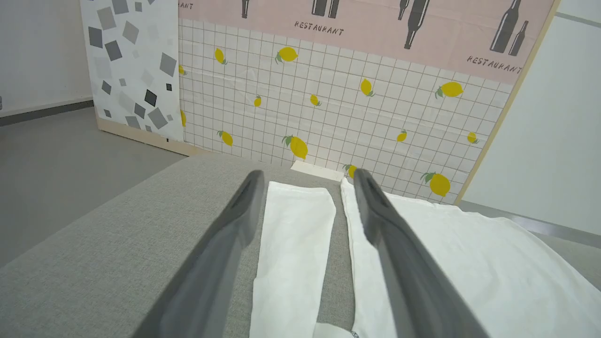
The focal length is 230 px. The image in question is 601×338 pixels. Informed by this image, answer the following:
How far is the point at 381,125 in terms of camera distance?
90.6cm

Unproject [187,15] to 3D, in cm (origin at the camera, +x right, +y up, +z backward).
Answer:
(-44.6, 58.7, -91.5)

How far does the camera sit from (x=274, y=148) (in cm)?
105.9

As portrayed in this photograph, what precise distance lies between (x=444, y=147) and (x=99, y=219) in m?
1.013

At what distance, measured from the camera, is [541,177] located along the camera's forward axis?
1000 mm

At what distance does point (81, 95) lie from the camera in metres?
1.516

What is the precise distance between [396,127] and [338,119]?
0.733ft

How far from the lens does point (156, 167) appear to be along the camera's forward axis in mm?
1077

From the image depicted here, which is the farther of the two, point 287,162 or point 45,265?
point 287,162

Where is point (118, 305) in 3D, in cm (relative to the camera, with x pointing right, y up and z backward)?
(-16.1, -13.0, -19.8)

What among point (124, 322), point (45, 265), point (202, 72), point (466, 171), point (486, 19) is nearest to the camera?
point (124, 322)

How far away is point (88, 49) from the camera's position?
1076 millimetres

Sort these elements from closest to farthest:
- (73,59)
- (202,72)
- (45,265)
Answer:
1. (45,265)
2. (202,72)
3. (73,59)

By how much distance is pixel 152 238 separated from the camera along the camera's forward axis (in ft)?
0.886

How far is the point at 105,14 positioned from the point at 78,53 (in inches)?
26.85

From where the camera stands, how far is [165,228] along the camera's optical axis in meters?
0.287

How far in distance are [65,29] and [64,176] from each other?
39.85 inches

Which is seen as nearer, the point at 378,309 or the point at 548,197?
the point at 378,309

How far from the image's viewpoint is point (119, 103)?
117.3 centimetres

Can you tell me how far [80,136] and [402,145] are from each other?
1.634 metres

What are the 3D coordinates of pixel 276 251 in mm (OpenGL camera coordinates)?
(-27, -109, -277)

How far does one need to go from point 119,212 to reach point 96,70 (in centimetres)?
124.7
